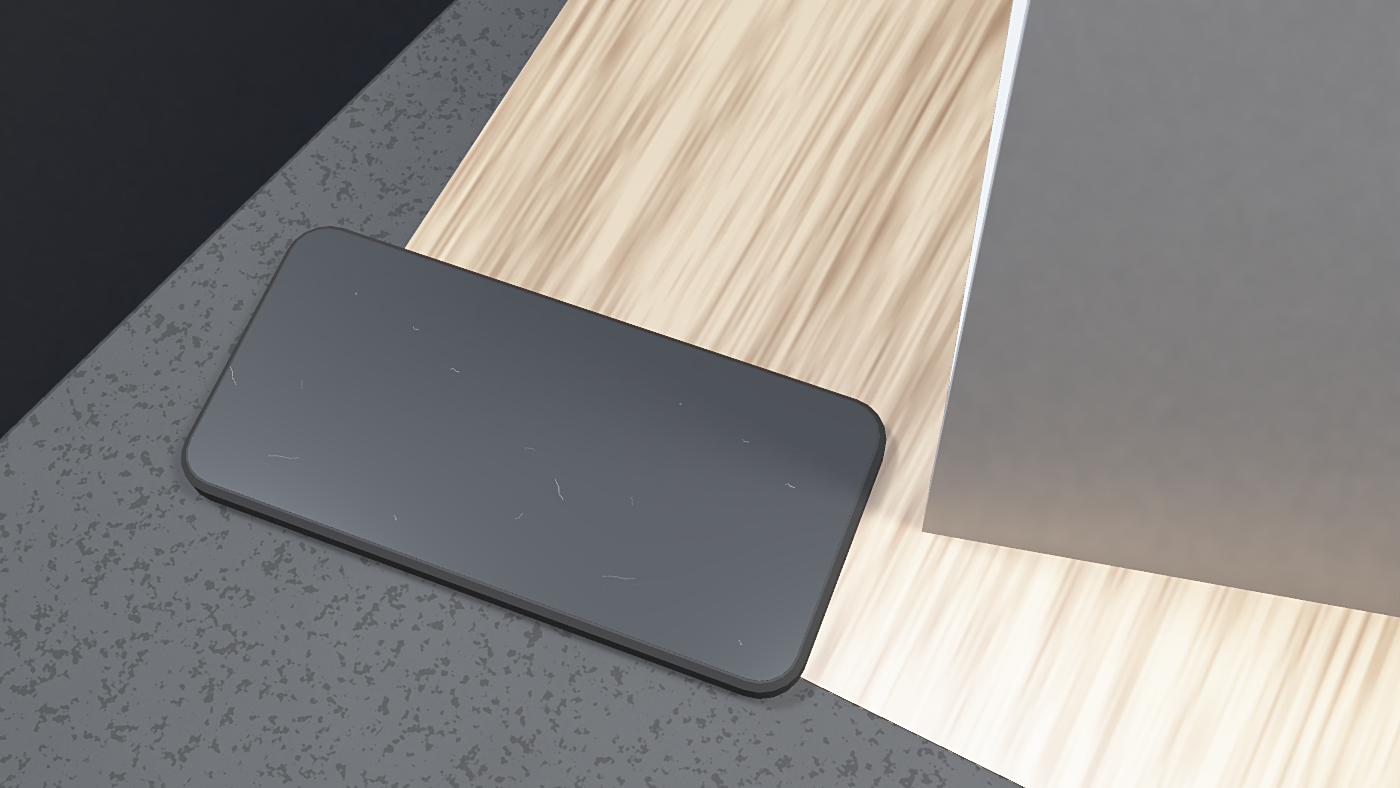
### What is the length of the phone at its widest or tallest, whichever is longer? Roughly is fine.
147 mm

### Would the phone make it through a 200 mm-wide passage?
Yes

